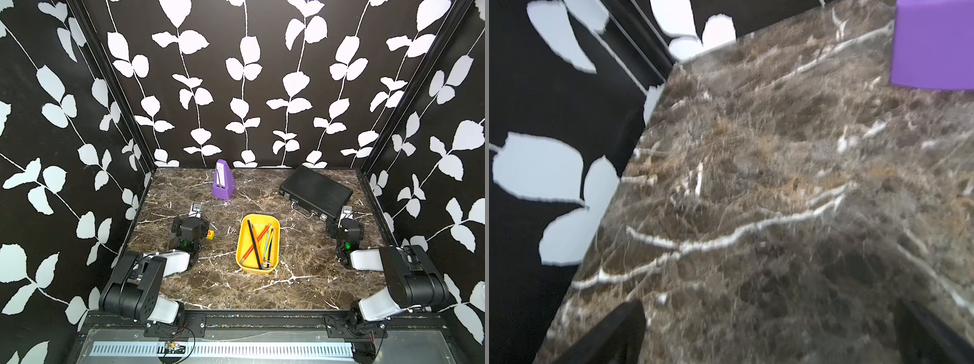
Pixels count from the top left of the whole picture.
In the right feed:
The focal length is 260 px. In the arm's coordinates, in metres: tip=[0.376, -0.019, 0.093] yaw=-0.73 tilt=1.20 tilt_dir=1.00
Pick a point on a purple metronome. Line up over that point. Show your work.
Purple metronome: pixel (969, 29)
Going straight down, the gripper lands at: (824, 344)
Gap right in the image ≈ 0.136 m
Gap up in the image ≈ 0.157 m
Image right, in the arm's axes = (cos(yaw), sin(yaw)) = (cos(-0.73), sin(-0.73)) = (0.745, -0.667)
Image up, in the arm's axes = (-sin(yaw), cos(yaw)) = (0.667, 0.745)
Move = gap right × image right + gap up × image up = 0.136 × (0.745, -0.667) + 0.157 × (0.667, 0.745) = (0.206, 0.026) m
New position = tip + move = (0.376, -0.019) + (0.206, 0.026) = (0.582, 0.007) m
Length of the move = √(0.206² + 0.026²) = 0.208 m
Lined up already (within 0.02 m)? 0.208 ≥ 0.02, so no
